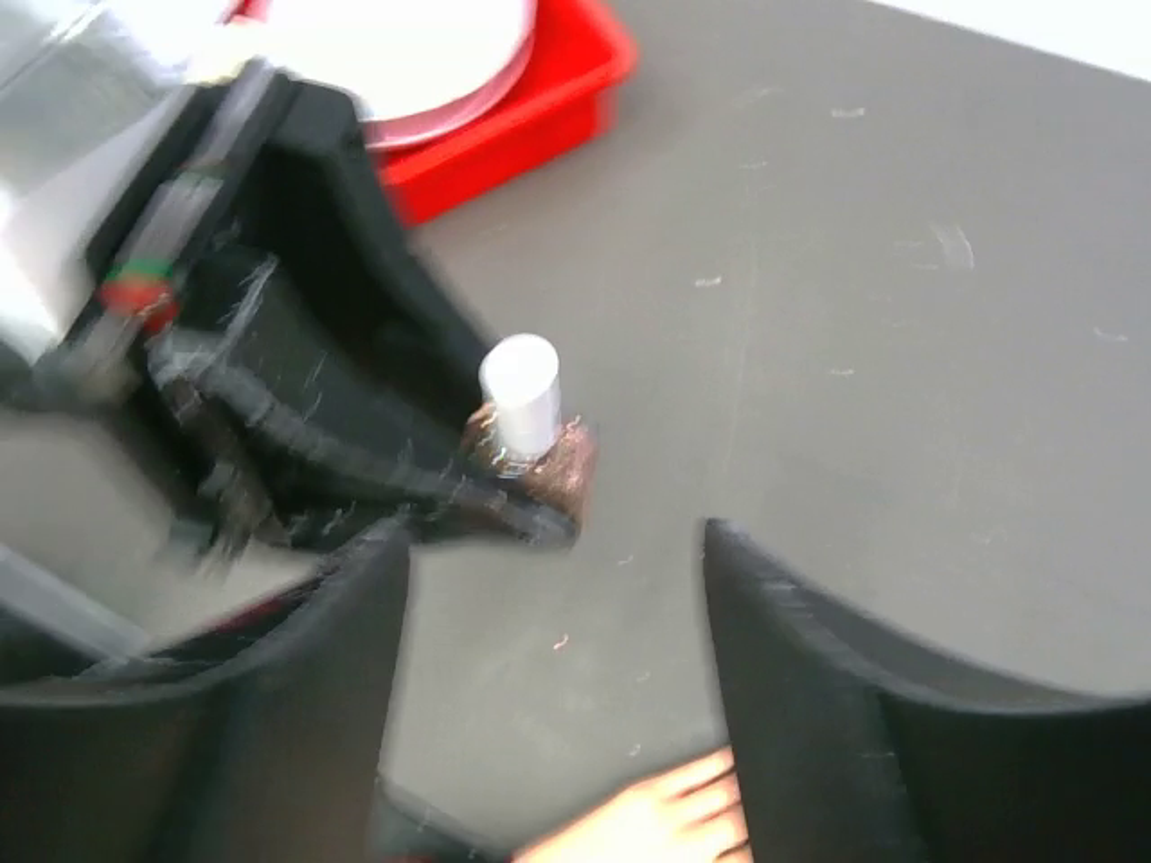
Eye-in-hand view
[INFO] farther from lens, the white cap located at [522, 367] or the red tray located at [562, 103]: the red tray
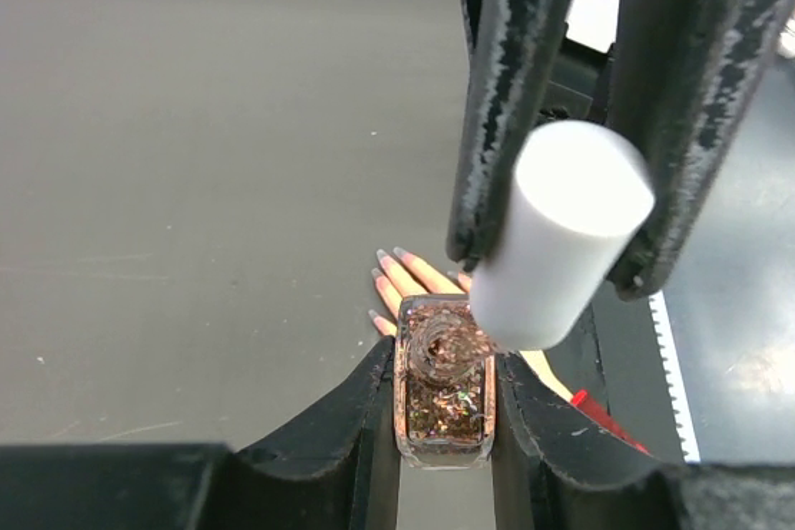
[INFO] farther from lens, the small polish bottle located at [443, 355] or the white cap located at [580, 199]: the small polish bottle
